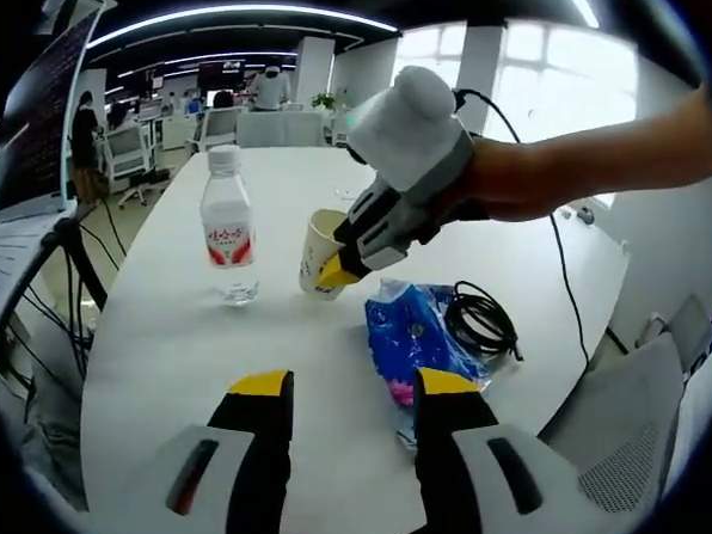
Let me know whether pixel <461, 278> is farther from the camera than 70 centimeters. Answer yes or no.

No.

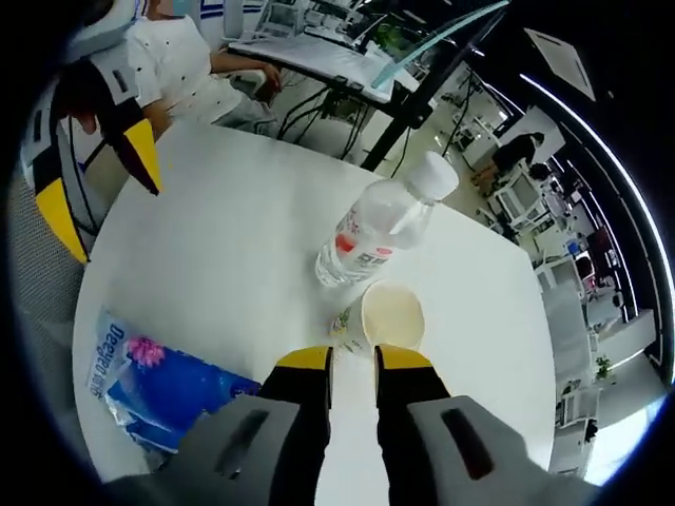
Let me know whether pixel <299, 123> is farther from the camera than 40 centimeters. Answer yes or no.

Yes.

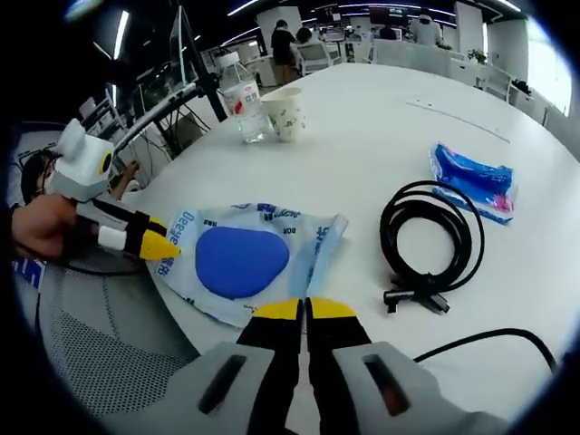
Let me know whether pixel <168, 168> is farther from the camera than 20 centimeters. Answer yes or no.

Yes.

